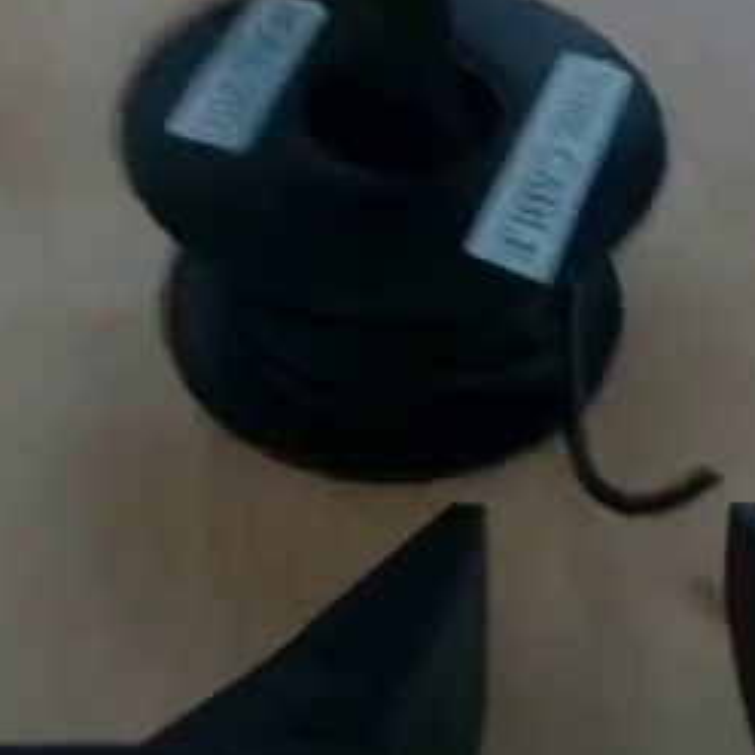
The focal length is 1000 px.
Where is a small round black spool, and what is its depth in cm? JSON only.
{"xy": [318, 220], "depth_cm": 11.1}
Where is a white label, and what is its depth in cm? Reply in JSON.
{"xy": [522, 229], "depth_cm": 11.3}
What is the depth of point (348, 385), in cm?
12.3
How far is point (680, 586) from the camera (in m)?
0.123
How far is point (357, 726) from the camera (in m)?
0.060
